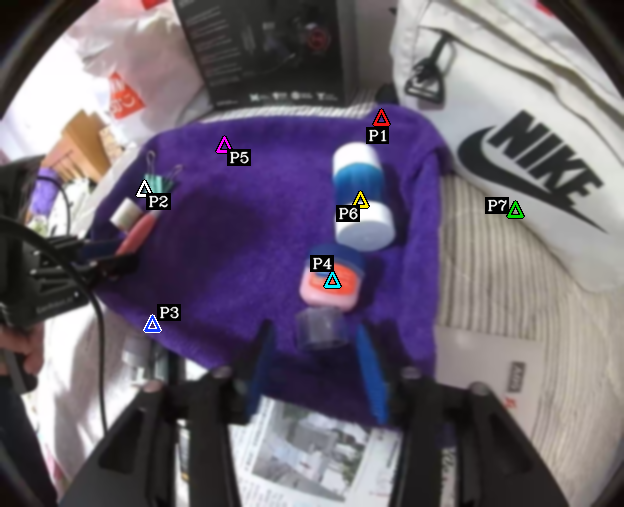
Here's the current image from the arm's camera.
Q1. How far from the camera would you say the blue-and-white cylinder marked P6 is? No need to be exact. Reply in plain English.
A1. Seen from the camera, the blue-and-white cylinder marked P6 lies at a depth of 14 centimetres.

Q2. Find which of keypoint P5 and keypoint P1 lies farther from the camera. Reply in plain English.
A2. Between keypoint P5 and keypoint P1, the more distant from the lens is keypoint P5.

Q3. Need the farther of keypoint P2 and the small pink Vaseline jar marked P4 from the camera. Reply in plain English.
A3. Out of keypoint P2 and the small pink Vaseline jar marked P4, the one further from the camera is keypoint P2.

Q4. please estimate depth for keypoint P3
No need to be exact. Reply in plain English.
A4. Keypoint P3 lies at roughly 12 centimetres from the camera.

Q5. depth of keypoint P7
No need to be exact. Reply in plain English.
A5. From the lens, keypoint P7 is about 15 centimetres away.

